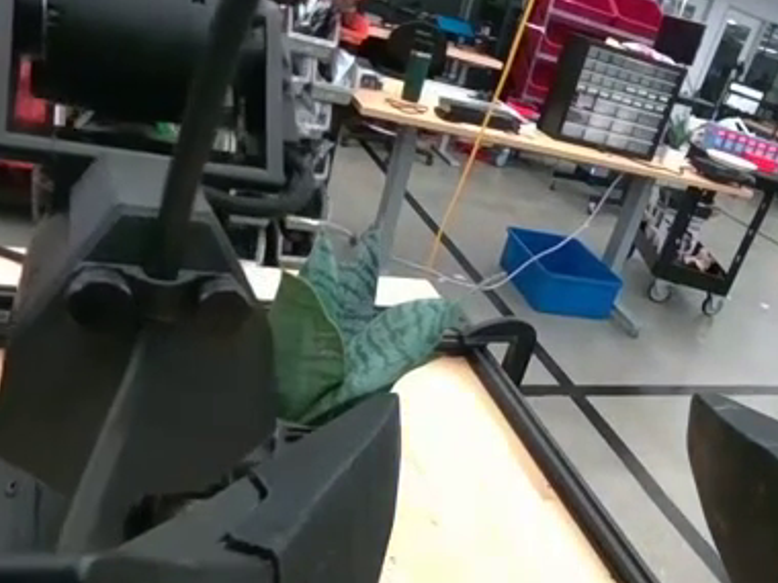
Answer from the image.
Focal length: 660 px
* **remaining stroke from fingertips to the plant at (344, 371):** 22 cm
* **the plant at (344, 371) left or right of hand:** left
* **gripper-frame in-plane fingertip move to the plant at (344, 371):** 8 cm to the left / 10 cm down
